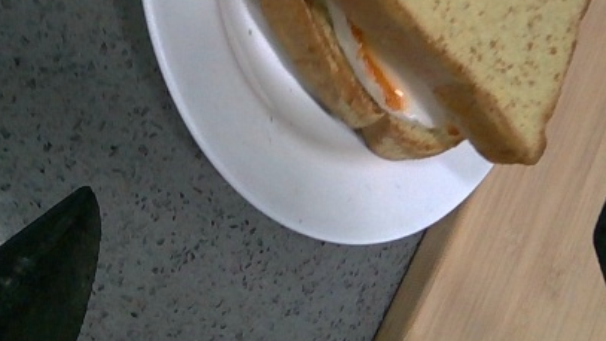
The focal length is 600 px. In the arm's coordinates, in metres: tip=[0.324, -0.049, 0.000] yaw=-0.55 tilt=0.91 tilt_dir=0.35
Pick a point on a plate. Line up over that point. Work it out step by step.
Plate: pixel (288, 157)
Where the gripper would land: (105, 209)
Gap right in the image ≈ 0.050 m
Gap up in the image ≈ 0.019 m
Image right, in the arm's axes = (cos(yaw), sin(yaw)) = (cos(-0.55), sin(-0.55)) = (0.853, -0.523)
Image up, in the arm's axes = (-sin(yaw), cos(yaw)) = (0.523, 0.853)
Move = gap right * image right + gap up * image up = 0.050 * (0.853, -0.523) + 0.019 * (0.523, 0.853) = (0.053, -0.010) m
Target = tip + move = (0.324, -0.049) + (0.053, -0.010) = (0.377, -0.059) m
Distance to move = sqrt(0.053^2 + (-0.010)^2) = 0.054 m
Lined up before the move (within 0.02 m)? 0.054 >= 0.02, so no
